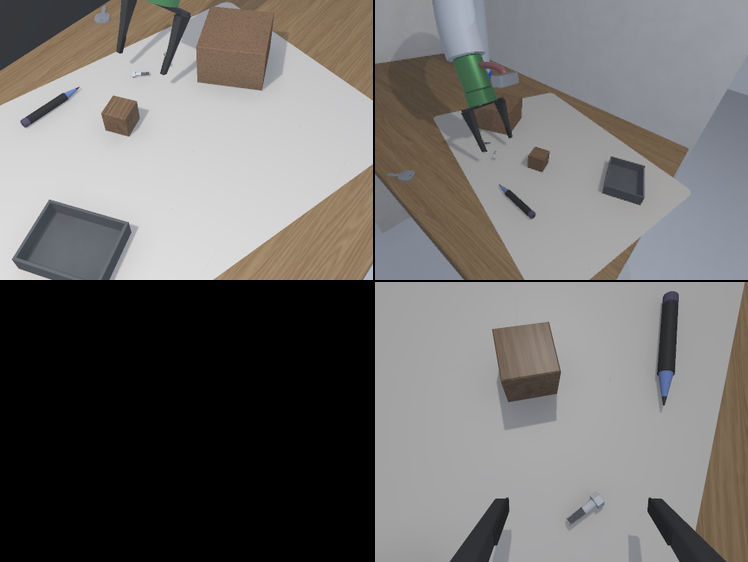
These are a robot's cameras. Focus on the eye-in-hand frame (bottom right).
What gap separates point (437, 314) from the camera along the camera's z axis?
0.651ft

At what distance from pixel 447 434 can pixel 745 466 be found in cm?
22.5

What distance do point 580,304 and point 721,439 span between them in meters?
0.163

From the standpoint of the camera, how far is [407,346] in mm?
188

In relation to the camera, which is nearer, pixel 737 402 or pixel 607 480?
pixel 607 480

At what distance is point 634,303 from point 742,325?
0.103 m

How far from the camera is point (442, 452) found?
17.0cm

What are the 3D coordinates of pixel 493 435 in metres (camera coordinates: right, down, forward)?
(-0.049, 0.010, 0.176)

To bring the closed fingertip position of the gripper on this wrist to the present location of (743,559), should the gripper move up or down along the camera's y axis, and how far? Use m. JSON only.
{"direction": "down", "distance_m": 0.050}

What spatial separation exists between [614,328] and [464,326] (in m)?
0.126

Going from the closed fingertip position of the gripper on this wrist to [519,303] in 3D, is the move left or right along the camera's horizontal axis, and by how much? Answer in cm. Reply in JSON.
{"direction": "left", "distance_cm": 4.6}

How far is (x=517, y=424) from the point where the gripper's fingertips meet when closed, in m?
0.076

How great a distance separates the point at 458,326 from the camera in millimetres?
197

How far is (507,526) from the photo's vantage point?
0.160 m

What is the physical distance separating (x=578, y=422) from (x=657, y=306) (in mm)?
135

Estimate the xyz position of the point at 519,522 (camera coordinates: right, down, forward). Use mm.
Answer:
(-29, 67, 162)

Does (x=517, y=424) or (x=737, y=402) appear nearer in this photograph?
(x=517, y=424)

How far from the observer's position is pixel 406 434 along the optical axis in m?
0.171

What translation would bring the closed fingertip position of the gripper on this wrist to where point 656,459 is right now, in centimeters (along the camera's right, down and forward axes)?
(6.2, -1.7, 4.7)

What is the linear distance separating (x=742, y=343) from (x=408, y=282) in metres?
0.295

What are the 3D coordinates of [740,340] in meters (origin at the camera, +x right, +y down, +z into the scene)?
(0.162, -0.074, 0.219)

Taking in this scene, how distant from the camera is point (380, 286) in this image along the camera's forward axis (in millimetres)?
201

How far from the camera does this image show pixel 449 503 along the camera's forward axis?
161 millimetres

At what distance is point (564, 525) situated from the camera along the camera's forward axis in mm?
164
